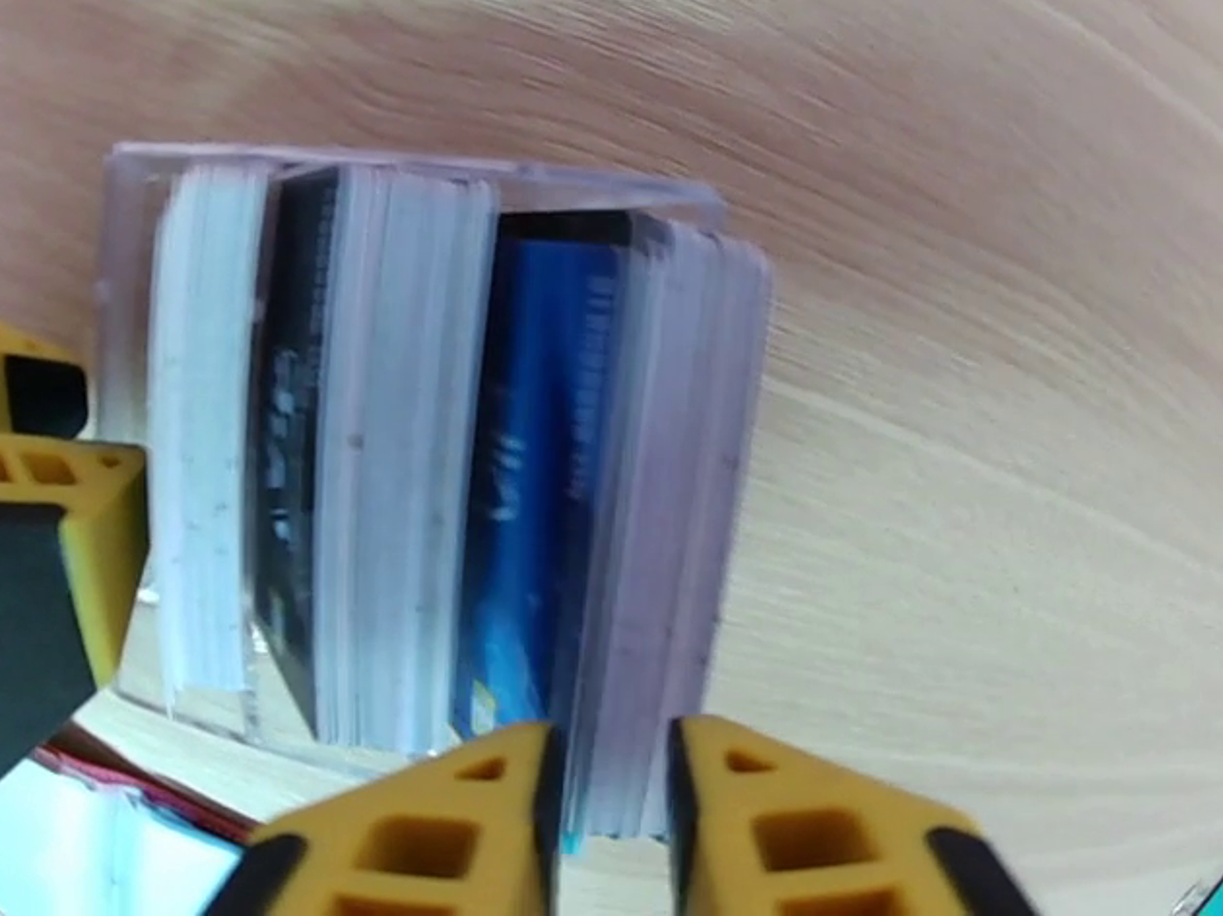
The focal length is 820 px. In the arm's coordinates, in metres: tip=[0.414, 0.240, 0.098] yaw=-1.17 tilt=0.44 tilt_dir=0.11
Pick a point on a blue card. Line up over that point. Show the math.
Blue card: at (530, 476)
Where the gripper would land: (615, 725)
Gap right in the image ≈ -0.009 m
Gap up in the image ≈ 0.032 m
Image right, in the arm's axes = (cos(yaw), sin(yaw)) = (cos(-1.17), sin(-1.17)) = (0.390, -0.921)
Image up, in the arm's axes = (-sin(yaw), cos(yaw)) = (0.921, 0.390)
Move = gap right · image right + gap up · image up = -0.009 · (0.390, -0.921) + 0.032 · (0.921, 0.390) = (0.026, 0.021) m
New position = tip + move = (0.414, 0.240) + (0.026, 0.021) = (0.440, 0.261) m
Distance to move = √(0.026² + 0.021²) = 0.033 m
Lined up already (within 0.02 m)? 0.033 ≥ 0.02, so no
